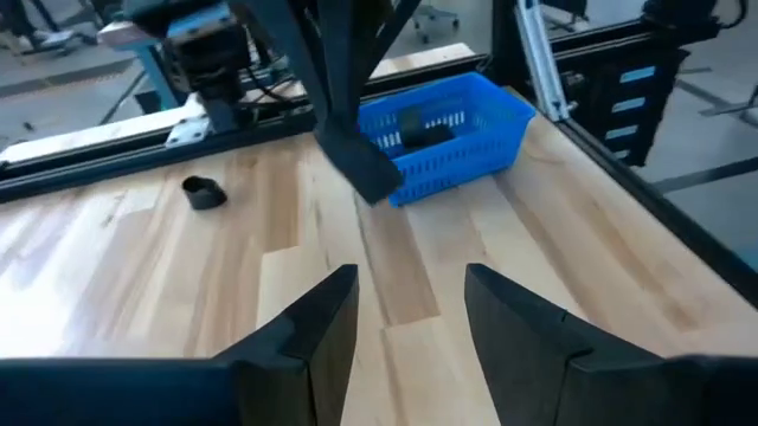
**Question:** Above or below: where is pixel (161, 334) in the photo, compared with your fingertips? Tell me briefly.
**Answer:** Pixel (161, 334) appears below the fingertips in the photo.

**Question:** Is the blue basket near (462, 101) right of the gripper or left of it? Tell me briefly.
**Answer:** Right for the blue basket.

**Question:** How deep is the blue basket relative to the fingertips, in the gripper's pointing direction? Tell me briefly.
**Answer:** 33.5 centimeters from the fingertips.

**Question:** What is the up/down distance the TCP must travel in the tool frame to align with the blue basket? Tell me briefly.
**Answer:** Around 3.1 centimeters up, I think.

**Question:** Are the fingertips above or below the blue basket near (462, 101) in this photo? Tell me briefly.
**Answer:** In the photo, the fingertips are below the blue basket near (462, 101).

